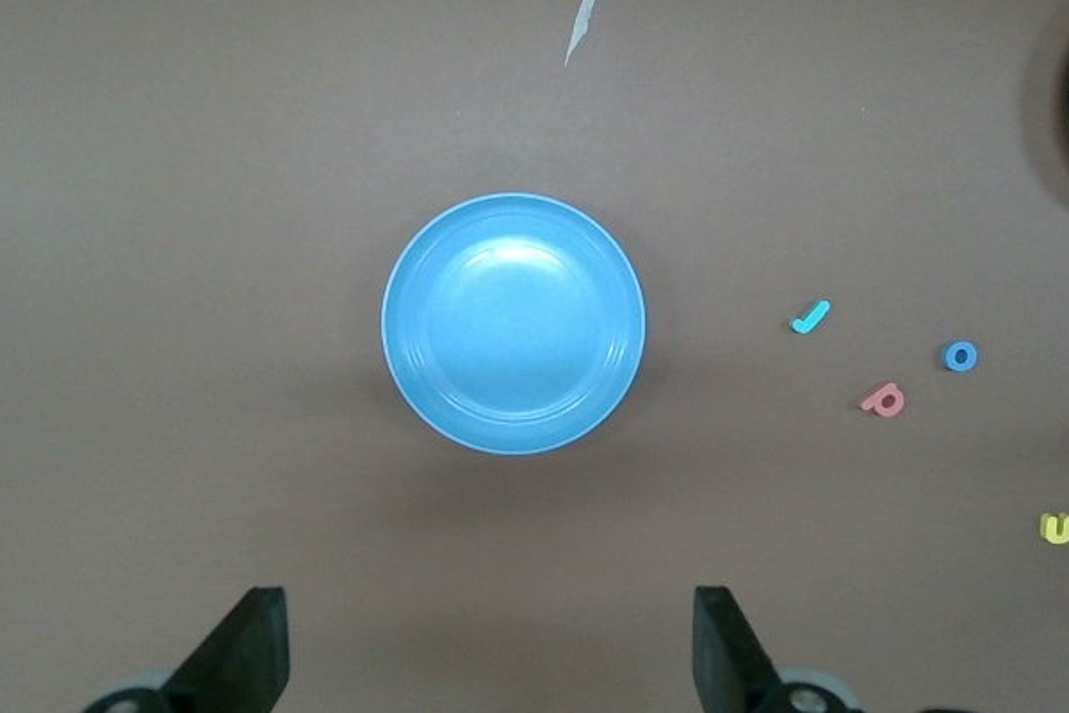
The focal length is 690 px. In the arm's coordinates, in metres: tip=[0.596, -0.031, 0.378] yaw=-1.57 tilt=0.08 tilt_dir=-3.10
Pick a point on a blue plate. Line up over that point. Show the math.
Blue plate: pixel (514, 316)
Going straight down, the gripper lands at: (521, 340)
Error right in the picture ≈ -0.005 m
Error up in the picture ≈ 0.019 m
Picture right, in the arm's axes = (cos(yaw), sin(yaw)) = (cos(-1.57), sin(-1.57)) = (0.001, -1.000)
Picture up, in the arm's axes = (-sin(yaw), cos(yaw)) = (1.000, 0.001)
Move = error right · picture right + error up · picture up = -0.005 · (0.001, -1.000) + 0.019 · (1.000, 0.001) = (0.019, 0.005) m
Target = tip + move = (0.596, -0.031) + (0.019, 0.005) = (0.615, -0.026) m
Length of the move = √(0.019² + 0.005²) = 0.01965 m
Lined up already (within 0.02 m)? 0.01965 < 0.02, so yes
